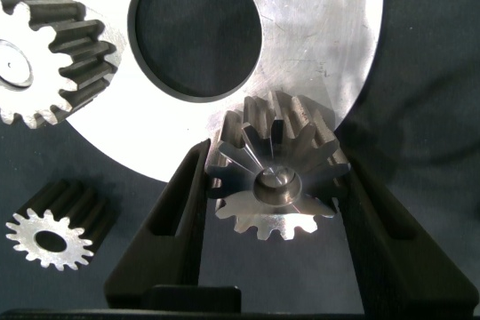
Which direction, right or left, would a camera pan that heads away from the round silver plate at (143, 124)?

right

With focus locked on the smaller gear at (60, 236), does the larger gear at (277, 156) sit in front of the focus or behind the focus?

in front of the focus

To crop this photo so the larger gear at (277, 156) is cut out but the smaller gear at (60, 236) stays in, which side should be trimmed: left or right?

right

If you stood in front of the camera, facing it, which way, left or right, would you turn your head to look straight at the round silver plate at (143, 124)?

right

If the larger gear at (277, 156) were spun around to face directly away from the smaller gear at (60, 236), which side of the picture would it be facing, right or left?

right

